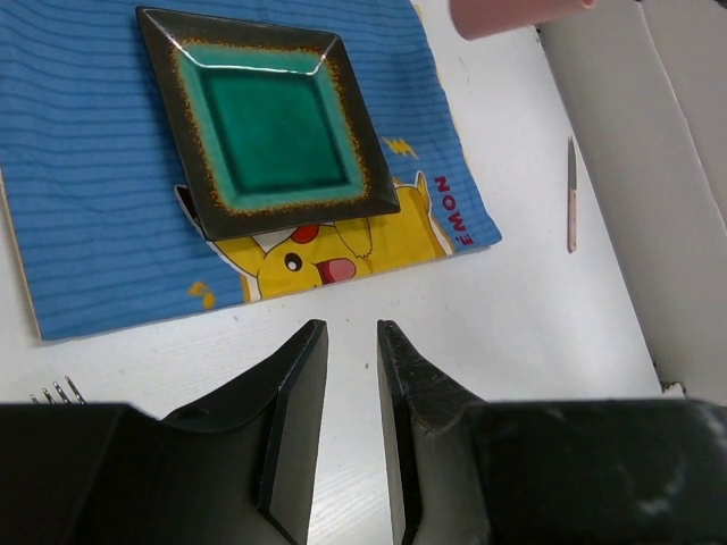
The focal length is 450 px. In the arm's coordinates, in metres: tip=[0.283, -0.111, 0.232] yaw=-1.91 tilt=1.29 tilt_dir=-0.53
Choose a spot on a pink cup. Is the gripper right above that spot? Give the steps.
Pink cup: pixel (478, 17)
Going straight down, the gripper lands at: (191, 388)
Gap right in the picture ~ 0.200 m
Gap up in the picture ~ 0.361 m
Picture right, in the arm's axes = (cos(yaw), sin(yaw)) = (cos(-1.91), sin(-1.91)) = (-0.333, -0.943)
Picture up, in the arm's axes = (-sin(yaw), cos(yaw)) = (0.943, -0.333)
Move = gap right * picture right + gap up * picture up = 0.200 * (-0.333, -0.943) + 0.361 * (0.943, -0.333) = (0.274, -0.309) m
New position = tip + move = (0.283, -0.111) + (0.274, -0.309) = (0.557, -0.420) m
Length of the move = sqrt(0.274**2 + (-0.309)**2) = 0.413 m
Lined up (within 0.02 m)? 0.413 >= 0.02, so no
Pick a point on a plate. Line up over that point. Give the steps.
Plate: pixel (276, 141)
Going straight down, the gripper lands at: (191, 388)
Gap right in the picture ~ 0.045 m
Gap up in the picture ~ 0.225 m
Picture right, in the arm's axes = (cos(yaw), sin(yaw)) = (cos(-1.91), sin(-1.91)) = (-0.333, -0.943)
Picture up, in the arm's axes = (-sin(yaw), cos(yaw)) = (0.943, -0.333)
Move = gap right * picture right + gap up * picture up = 0.045 * (-0.333, -0.943) + 0.225 * (0.943, -0.333) = (0.197, -0.117) m
New position = tip + move = (0.283, -0.111) + (0.197, -0.117) = (0.480, -0.228) m
Length of the move = sqrt(0.197**2 + (-0.117)**2) = 0.229 m
Lined up before moving (within 0.02 m)? 0.229 >= 0.02, so no
